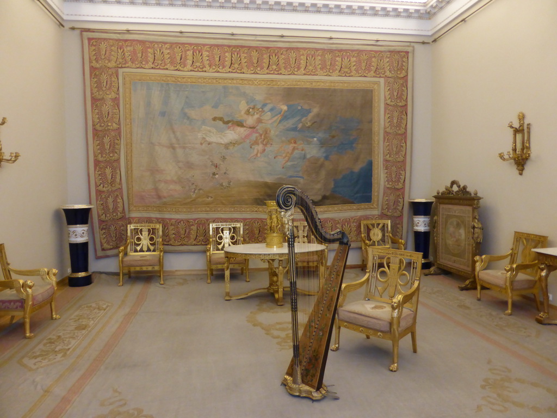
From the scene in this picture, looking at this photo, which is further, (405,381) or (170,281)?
(170,281)

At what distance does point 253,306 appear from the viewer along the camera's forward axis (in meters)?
5.31

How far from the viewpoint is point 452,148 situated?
23.1 ft

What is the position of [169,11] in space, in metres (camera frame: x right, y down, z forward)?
(-1.83, -3.34, 6.95)

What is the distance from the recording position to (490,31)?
237 inches

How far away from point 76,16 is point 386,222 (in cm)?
632

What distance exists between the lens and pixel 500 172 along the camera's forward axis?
586 cm

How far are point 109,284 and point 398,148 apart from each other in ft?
18.1

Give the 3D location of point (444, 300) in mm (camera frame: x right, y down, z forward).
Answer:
(2205, 1209, 5457)

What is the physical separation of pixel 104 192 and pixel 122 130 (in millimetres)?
1087

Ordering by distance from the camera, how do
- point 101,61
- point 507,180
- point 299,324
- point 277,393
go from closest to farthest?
point 277,393, point 299,324, point 507,180, point 101,61

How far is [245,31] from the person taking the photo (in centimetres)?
715

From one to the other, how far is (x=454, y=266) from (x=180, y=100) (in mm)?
5193

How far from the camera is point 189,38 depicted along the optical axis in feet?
22.8

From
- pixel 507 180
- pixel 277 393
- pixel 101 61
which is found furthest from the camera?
pixel 101 61

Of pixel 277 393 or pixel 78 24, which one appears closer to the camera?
pixel 277 393

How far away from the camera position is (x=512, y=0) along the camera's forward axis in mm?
5535

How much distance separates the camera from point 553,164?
4.91 meters

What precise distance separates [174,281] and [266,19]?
186 inches

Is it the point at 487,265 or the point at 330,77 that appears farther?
the point at 330,77

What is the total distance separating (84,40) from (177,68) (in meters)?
1.52

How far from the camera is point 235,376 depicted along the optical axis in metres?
3.27

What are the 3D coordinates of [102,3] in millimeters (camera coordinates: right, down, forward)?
(-2899, -3382, 6773)
